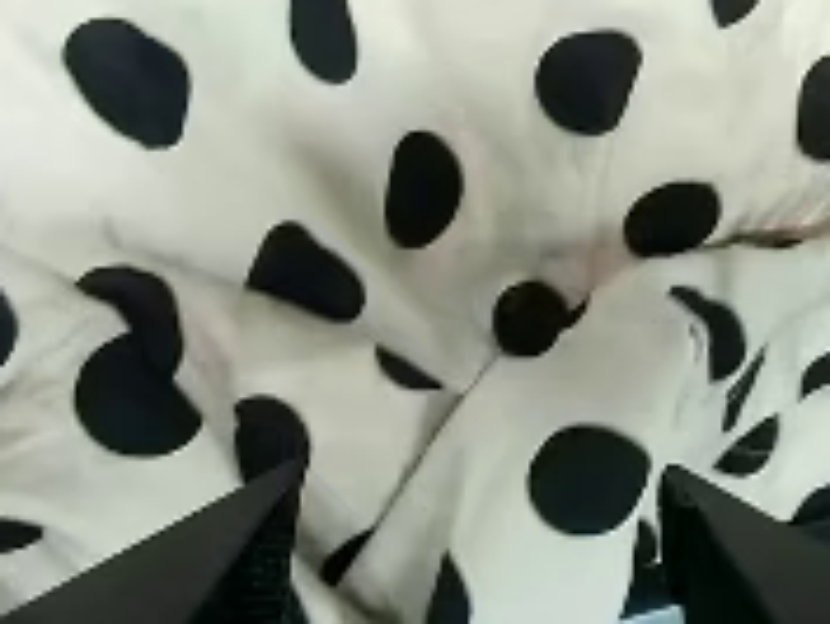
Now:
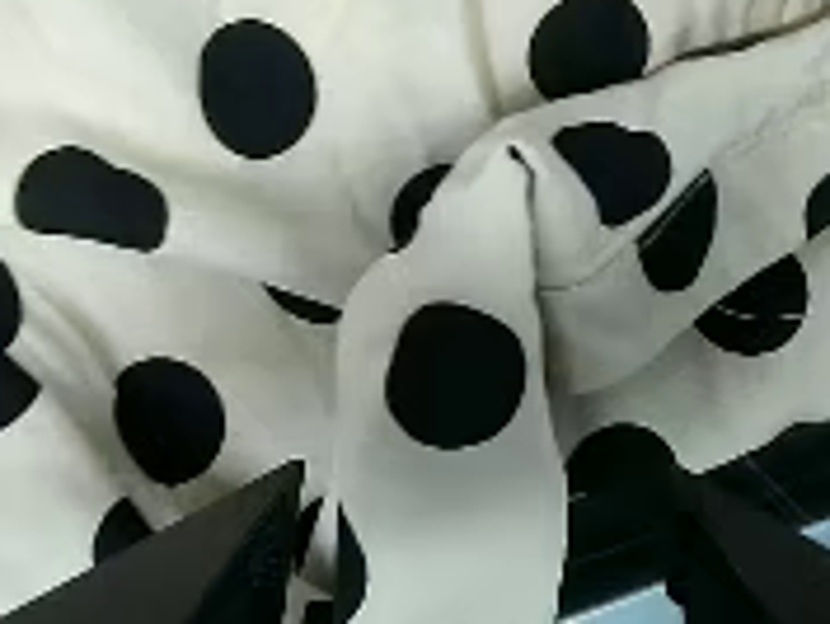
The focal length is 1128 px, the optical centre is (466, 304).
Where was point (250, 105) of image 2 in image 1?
[419, 202]
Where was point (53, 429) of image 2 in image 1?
[195, 451]
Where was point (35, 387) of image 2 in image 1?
[189, 412]
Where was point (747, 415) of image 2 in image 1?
hidden
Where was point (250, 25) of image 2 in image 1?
[440, 138]
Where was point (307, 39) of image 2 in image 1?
[478, 159]
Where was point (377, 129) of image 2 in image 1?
[504, 241]
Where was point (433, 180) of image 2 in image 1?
[529, 289]
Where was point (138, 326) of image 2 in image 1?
[268, 366]
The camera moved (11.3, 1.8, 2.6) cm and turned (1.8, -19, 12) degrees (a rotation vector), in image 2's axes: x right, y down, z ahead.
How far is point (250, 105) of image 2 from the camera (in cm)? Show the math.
Same point in image 1: (419, 202)
Lens distortion: small
With the camera's turn undone = (419, 202) rotated by (-1.8, 19, -12) degrees = (782, 206)
Disparity in x = 782 - 250 = 532 px
Pixels from centre = 782 - 466 = 316 px
Depth = (focal length · move right - pixels from centre · move ahead) / disparity = (1128 · 11.3 - 316 · 2.6) / 532 = (12746.4 - 821.6) / 532 = 11924.8 / 532 = 22.4 cm
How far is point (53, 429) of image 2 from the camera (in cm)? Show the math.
Same point in image 1: (195, 451)
Lens distortion: small
With the camera's turn undone = (195, 451) rotated by (-1.8, 19, -12) degrees = (611, 498)
Disparity in x = 611 - 53 = 558 px
Pixels from centre = 611 - 466 = 145 px
Depth = (focal length · move right - pixels from centre · move ahead) / disparity = (1128 · 11.3 - 145 · 2.6) / 558 = (12746.4 - 377) / 558 = 12369.4 / 558 = 22.2 cm
